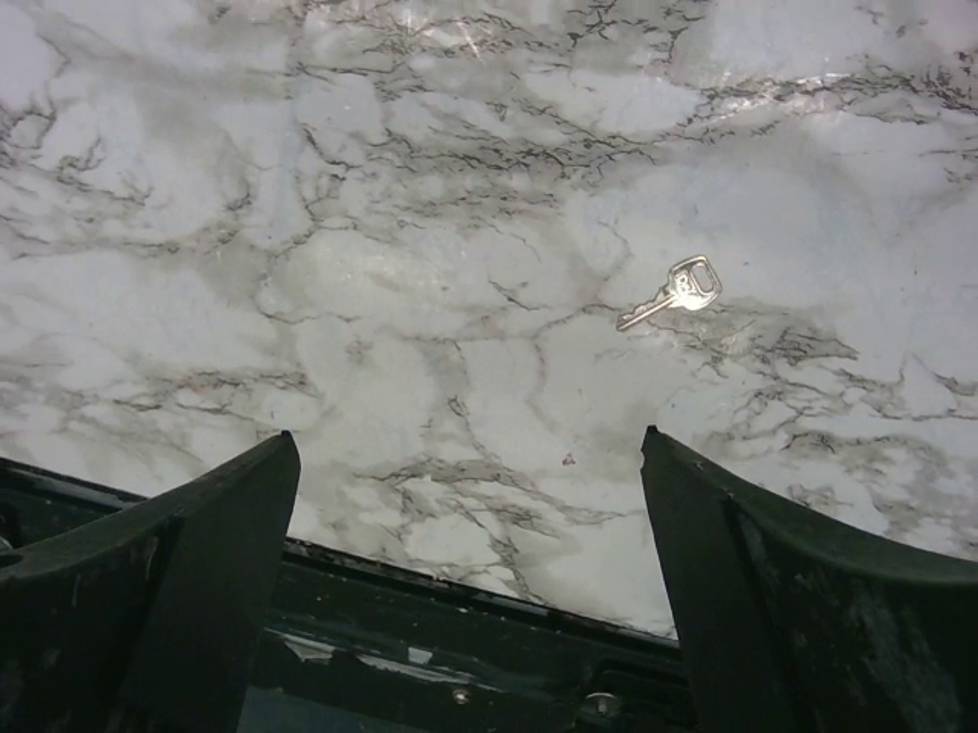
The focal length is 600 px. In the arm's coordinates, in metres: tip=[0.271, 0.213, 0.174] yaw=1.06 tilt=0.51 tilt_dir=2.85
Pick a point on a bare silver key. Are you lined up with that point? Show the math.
Bare silver key: at (680, 289)
Spot straight below the gripper: (520, 288)
Error right in the picture ≈ 0.077 m
Error up in the picture ≈ 0.001 m
Picture right, in the arm's axes = (cos(yaw), sin(yaw)) = (cos(1.06), sin(1.06)) = (0.489, 0.872)
Picture up, in the arm's axes = (-sin(yaw), cos(yaw)) = (-0.872, 0.489)
Move = error right * picture right + error up * picture up = 0.077 * (0.489, 0.872) + 0.001 * (-0.872, 0.489) = (0.037, 0.068) m
Target = tip + move = (0.271, 0.213) + (0.037, 0.068) = (0.308, 0.281) m
Distance to move = sqrt(0.037^2 + 0.068^2) = 0.077 m
Lined up (within 0.02 m)? 0.077 >= 0.02, so no
